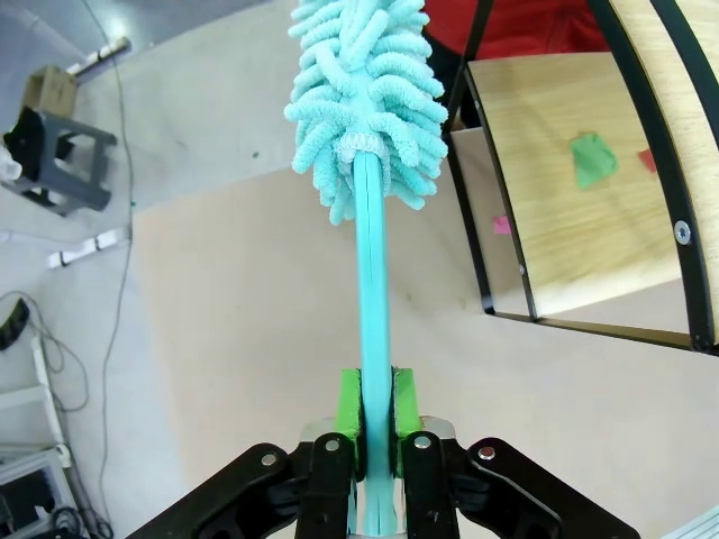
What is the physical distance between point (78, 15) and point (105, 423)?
7.034 feet

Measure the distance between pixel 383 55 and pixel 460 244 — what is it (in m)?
0.317

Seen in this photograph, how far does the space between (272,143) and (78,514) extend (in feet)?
5.869

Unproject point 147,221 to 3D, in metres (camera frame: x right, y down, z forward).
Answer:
(-0.275, -0.069, 0.461)

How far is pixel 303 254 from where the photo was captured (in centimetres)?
44.3

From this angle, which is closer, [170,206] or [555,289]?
[555,289]

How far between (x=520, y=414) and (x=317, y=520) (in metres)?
0.399

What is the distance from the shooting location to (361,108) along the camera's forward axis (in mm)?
132

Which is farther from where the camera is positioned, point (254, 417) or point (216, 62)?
point (216, 62)

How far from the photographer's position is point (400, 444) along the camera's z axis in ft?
0.364

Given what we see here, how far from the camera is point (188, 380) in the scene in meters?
0.445

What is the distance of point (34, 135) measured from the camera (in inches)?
39.60

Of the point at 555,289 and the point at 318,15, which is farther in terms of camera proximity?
the point at 555,289

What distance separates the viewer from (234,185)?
0.454 metres

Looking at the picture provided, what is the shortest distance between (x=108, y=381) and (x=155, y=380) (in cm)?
25.0

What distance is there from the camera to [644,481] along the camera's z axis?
15.64 inches

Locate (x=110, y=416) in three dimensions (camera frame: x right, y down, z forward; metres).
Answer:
(-1.039, 0.566, 1.362)

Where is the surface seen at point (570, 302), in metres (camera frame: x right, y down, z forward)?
(0.144, 0.018, 0.264)

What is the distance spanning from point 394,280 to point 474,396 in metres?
0.155

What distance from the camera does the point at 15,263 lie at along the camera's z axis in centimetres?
146.3

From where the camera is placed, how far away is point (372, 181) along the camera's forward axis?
132mm

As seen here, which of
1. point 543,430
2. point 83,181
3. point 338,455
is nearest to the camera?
point 338,455

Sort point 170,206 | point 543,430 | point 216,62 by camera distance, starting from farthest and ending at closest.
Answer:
point 216,62, point 170,206, point 543,430
